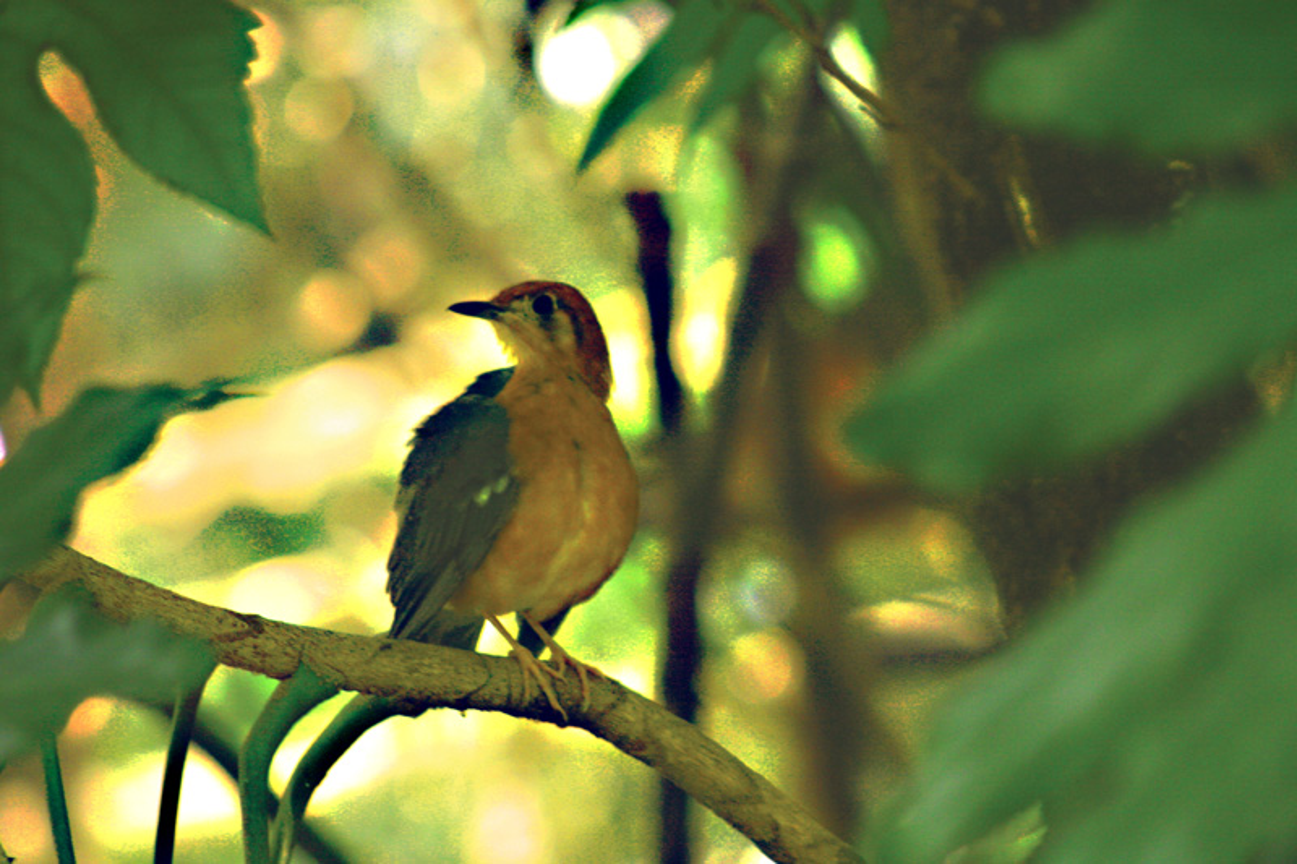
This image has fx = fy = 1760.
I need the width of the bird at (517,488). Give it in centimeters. 8 centimeters
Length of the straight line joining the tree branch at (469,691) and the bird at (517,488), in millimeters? 120 millimeters
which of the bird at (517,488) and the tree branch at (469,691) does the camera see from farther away The bird
